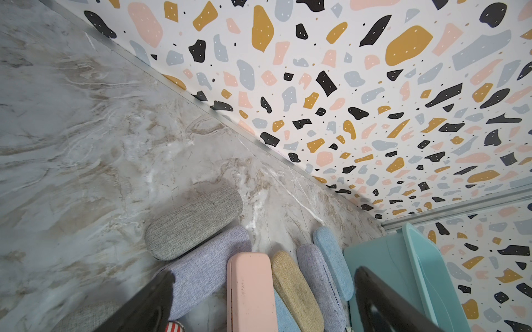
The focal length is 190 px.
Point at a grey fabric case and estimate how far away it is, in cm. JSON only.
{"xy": [174, 233], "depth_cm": 25.1}
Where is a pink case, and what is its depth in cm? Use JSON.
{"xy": [252, 314], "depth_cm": 24.6}
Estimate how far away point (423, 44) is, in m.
0.313
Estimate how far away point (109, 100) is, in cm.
29.6
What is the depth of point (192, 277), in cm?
24.4
